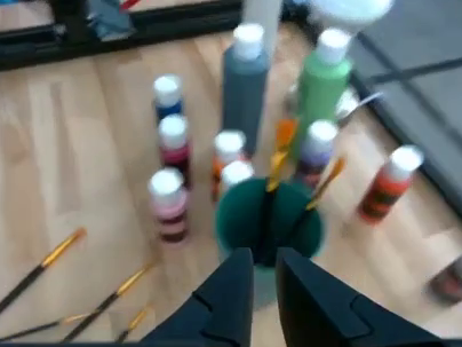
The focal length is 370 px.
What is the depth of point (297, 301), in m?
0.085
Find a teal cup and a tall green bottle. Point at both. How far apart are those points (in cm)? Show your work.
Teal cup: at (241, 200), depth ≈ 31.0 cm
Tall green bottle: at (327, 66), depth ≈ 37.0 cm
Gap across the image ≈ 15.9 cm
Depth gap = 37.0 - 31.0 = 6.0 cm
Total distance = √(gap across the image² + depth gap²) = √(15.9² + 6.0²) = 17.0 cm
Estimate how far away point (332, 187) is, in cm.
46.0
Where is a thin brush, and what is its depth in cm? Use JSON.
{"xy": [144, 269], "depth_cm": 38.4}
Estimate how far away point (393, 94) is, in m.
1.868
